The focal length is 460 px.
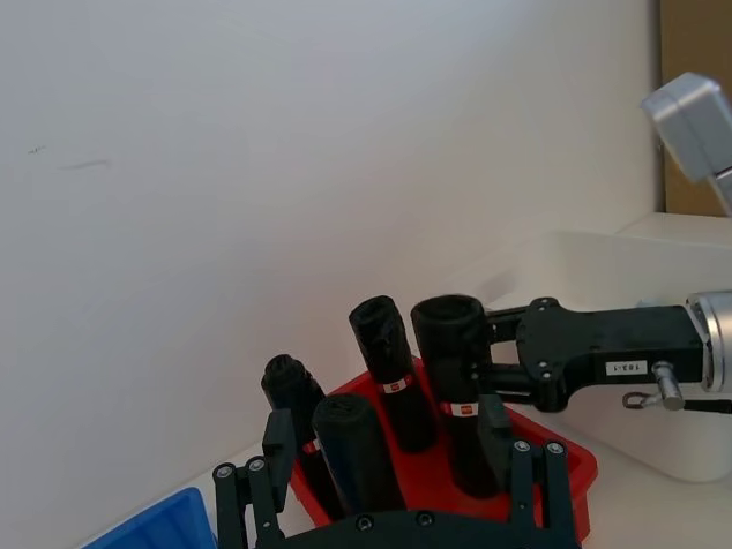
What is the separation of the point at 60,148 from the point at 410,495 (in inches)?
17.29

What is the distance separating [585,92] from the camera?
0.682 metres

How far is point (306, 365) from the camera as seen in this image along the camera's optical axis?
555 mm

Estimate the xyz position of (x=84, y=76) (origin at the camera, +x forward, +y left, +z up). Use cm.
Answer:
(39.7, 24.9, 17.5)

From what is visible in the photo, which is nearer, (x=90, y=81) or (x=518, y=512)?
(x=518, y=512)

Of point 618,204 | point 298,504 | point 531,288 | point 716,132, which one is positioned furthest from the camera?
point 618,204

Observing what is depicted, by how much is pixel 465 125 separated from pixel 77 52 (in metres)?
0.435

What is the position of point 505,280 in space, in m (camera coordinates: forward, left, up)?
(0.578, -0.177, -0.008)

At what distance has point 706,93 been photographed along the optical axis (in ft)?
0.683

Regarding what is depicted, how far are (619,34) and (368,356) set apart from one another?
2.135 feet

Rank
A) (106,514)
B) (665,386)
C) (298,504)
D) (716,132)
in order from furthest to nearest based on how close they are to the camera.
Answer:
1. (106,514)
2. (298,504)
3. (665,386)
4. (716,132)

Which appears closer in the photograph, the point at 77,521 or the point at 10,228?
the point at 10,228

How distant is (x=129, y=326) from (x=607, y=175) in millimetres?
733

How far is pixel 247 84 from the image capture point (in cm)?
46.2

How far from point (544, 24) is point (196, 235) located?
0.540 m

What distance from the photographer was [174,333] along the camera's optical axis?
473 mm

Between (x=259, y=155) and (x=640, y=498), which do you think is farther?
(x=259, y=155)

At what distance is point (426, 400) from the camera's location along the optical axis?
43.8 centimetres

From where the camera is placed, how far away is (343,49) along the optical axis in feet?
1.642

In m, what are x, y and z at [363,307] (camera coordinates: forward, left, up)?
(0.414, 0.003, -0.030)

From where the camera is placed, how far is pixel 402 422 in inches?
16.85

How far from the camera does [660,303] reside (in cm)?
49.5

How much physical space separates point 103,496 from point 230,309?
22.9 centimetres
